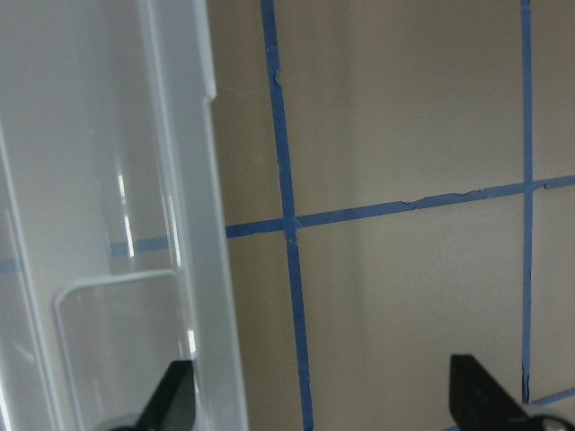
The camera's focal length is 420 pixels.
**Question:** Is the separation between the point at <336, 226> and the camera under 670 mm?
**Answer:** yep

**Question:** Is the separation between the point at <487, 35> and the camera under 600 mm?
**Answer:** yep

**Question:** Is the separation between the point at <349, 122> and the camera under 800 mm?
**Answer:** yep

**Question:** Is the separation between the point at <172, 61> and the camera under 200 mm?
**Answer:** nope

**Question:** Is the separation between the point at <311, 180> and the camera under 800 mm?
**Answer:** yep

